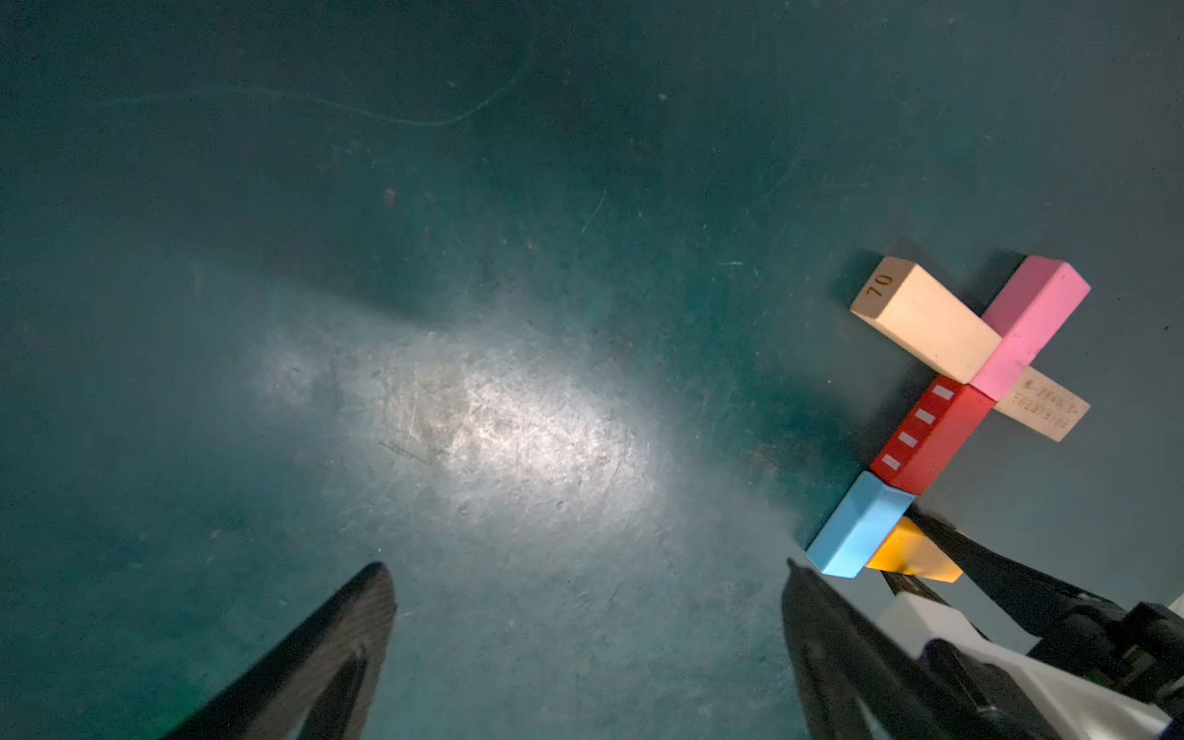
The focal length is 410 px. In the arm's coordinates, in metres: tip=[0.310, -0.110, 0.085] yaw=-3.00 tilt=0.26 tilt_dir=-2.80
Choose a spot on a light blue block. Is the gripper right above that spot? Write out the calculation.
Light blue block: at (873, 504)
Going straight down, the gripper lands at: (539, 423)
Offset right in the image ~ 0.164 m
Offset up in the image ~ -0.063 m
Image right, in the arm's axes = (cos(yaw), sin(yaw)) = (cos(-3.00), sin(-3.00)) = (-0.990, -0.141)
Image up, in the arm's axes = (-sin(yaw), cos(yaw)) = (0.141, -0.990)
Move = offset right * image right + offset up * image up = 0.164 * (-0.990, -0.141) + (-0.063) * (0.141, -0.990) = (-0.171, 0.039) m
Target = tip + move = (0.310, -0.110) + (-0.171, 0.039) = (0.139, -0.071) m
Distance to move = sqrt((-0.171)**2 + 0.039**2) = 0.175 m
Lined up (within 0.02 m)? 0.175 >= 0.02, so no
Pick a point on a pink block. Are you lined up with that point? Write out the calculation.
Pink block: at (1046, 288)
Going straight down, the gripper lands at: (539, 423)
Offset right in the image ~ 0.219 m
Offset up in the image ~ 0.037 m
Image right, in the arm's axes = (cos(yaw), sin(yaw)) = (cos(-3.00), sin(-3.00)) = (-0.990, -0.141)
Image up, in the arm's axes = (-sin(yaw), cos(yaw)) = (0.141, -0.990)
Move = offset right * image right + offset up * image up = 0.219 * (-0.990, -0.141) + 0.037 * (0.141, -0.990) = (-0.212, -0.068) m
Target = tip + move = (0.310, -0.110) + (-0.212, -0.068) = (0.098, -0.178) m
Distance to move = sqrt((-0.212)**2 + (-0.068)**2) = 0.223 m
Lined up (within 0.02 m)? 0.223 >= 0.02, so no
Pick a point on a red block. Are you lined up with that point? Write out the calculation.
Red block: at (951, 409)
Going straight down, the gripper lands at: (539, 423)
Offset right in the image ~ 0.192 m
Offset up in the image ~ -0.015 m, ignoring height (the point only appears above the landing spot because of the viewpoint)
Image right, in the arm's axes = (cos(yaw), sin(yaw)) = (cos(-3.00), sin(-3.00)) = (-0.990, -0.141)
Image up, in the arm's axes = (-sin(yaw), cos(yaw)) = (0.141, -0.990)
Move = offset right * image right + offset up * image up = 0.192 * (-0.990, -0.141) + (-0.015) * (0.141, -0.990) = (-0.192, -0.012) m
Target = tip + move = (0.310, -0.110) + (-0.192, -0.012) = (0.118, -0.122) m
Distance to move = sqrt((-0.192)**2 + (-0.012)**2) = 0.192 m
Lined up (within 0.02 m)? 0.192 >= 0.02, so no
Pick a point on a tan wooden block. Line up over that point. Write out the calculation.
Tan wooden block: at (906, 304)
Going straight down, the gripper lands at: (539, 423)
Offset right in the image ~ 0.146 m
Offset up in the image ~ 0.037 m
Image right, in the arm's axes = (cos(yaw), sin(yaw)) = (cos(-3.00), sin(-3.00)) = (-0.990, -0.141)
Image up, in the arm's axes = (-sin(yaw), cos(yaw)) = (0.141, -0.990)
Move = offset right * image right + offset up * image up = 0.146 * (-0.990, -0.141) + 0.037 * (0.141, -0.990) = (-0.139, -0.057) m
Target = tip + move = (0.310, -0.110) + (-0.139, -0.057) = (0.171, -0.167) m
Distance to move = sqrt((-0.139)**2 + (-0.057)**2) = 0.150 m
Lined up before the move (within 0.02 m)? 0.150 >= 0.02, so no
